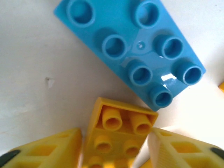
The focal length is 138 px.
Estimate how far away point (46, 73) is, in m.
0.076
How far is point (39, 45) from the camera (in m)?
0.069
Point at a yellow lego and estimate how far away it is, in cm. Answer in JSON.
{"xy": [117, 119], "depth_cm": 6.8}
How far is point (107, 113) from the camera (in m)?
0.068
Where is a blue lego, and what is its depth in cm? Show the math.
Position in the image: (136, 49)
Edges: (106, 65), (163, 6)
Size in pixels = sqrt((163 - 106)**2 + (65 - 6)**2) = 82 px
Real size ~ 3.1 cm
Distance = focal length * real size / size in pixels = 138 * 3.1 / 82 = 5.2 cm
